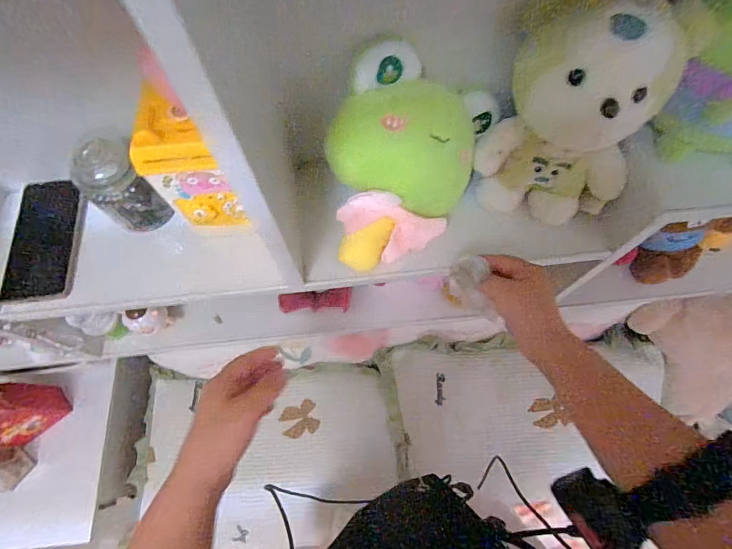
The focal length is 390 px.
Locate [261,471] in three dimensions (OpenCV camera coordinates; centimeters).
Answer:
(-27.9, 52.7, 104.3)

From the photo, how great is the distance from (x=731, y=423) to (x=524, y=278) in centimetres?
127.3

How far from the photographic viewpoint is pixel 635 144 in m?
0.425

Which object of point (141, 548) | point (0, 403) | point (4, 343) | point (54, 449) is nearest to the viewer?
point (141, 548)

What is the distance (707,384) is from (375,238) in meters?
1.216

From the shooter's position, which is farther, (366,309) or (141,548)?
(366,309)

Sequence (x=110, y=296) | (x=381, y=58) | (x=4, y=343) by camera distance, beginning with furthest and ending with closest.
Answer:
(x=4, y=343) > (x=110, y=296) > (x=381, y=58)

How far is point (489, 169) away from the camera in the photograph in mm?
470

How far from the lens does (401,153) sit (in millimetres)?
407

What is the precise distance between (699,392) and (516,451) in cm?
63.2

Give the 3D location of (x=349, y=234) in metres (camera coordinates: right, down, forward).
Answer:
(-0.018, -0.046, 0.445)

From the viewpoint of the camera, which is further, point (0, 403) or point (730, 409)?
point (730, 409)

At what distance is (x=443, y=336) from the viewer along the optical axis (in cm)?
100.0

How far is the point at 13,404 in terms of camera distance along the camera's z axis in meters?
0.876

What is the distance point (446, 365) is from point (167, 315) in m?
0.682

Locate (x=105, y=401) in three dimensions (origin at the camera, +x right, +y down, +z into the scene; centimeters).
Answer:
(-69.7, 33.9, 104.1)

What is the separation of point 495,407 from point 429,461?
0.789 ft

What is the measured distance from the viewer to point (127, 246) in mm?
579

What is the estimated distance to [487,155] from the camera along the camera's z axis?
0.460 metres

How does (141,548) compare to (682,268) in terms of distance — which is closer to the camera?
(141,548)

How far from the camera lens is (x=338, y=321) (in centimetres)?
102.2

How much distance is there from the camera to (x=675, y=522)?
259 millimetres

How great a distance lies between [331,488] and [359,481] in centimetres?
8.0
